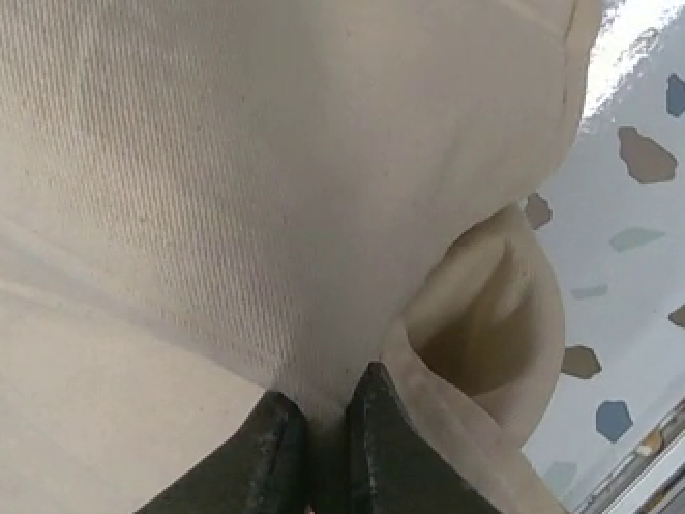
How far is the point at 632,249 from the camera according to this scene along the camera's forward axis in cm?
23.4

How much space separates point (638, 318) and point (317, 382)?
15.5cm

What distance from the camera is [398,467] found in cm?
9.3

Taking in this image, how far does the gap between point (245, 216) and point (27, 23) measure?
5.0cm

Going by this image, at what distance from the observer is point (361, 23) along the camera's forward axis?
19.0 centimetres

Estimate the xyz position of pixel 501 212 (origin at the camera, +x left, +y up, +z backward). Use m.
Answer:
(-0.043, 0.012, -0.216)

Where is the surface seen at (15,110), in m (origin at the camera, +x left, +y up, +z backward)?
(0.057, 0.025, -0.142)

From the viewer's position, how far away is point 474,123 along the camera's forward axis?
204 mm

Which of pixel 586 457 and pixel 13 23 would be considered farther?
pixel 586 457

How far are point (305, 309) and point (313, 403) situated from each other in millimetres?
16

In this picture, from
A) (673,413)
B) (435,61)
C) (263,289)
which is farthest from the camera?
(673,413)

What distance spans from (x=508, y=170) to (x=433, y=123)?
0.031 m

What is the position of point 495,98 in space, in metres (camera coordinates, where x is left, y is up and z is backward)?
(-0.040, 0.041, -0.207)

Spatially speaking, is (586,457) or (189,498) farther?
(586,457)

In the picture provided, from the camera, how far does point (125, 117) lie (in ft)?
0.446

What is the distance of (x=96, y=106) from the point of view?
137 mm

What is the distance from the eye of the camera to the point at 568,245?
0.774 ft

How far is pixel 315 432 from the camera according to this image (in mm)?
118

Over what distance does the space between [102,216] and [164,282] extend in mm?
17

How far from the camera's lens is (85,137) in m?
0.139

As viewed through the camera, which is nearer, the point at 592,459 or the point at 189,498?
the point at 189,498

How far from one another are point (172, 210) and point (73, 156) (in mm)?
21

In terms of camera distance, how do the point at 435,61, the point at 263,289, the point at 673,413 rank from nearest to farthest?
the point at 263,289
the point at 435,61
the point at 673,413
